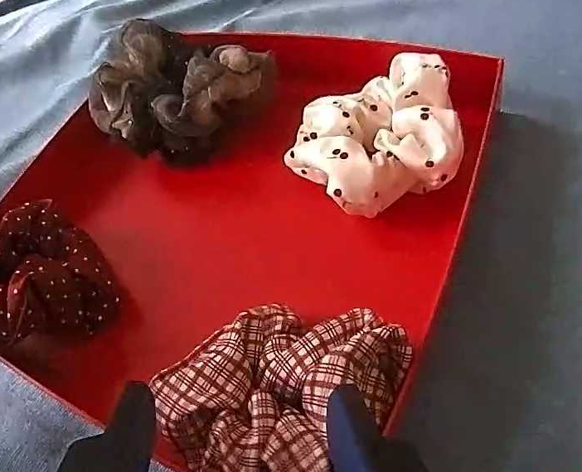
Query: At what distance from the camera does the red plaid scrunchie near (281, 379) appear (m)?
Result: about 0.164 m
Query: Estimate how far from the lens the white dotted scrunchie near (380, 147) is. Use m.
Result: about 0.227 m
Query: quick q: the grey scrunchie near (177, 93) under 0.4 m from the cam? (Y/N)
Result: Y
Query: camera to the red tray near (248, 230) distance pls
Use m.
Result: about 0.245 m
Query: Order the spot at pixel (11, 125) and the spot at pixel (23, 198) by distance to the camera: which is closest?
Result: the spot at pixel (23, 198)
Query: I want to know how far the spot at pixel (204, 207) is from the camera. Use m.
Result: about 0.261 m
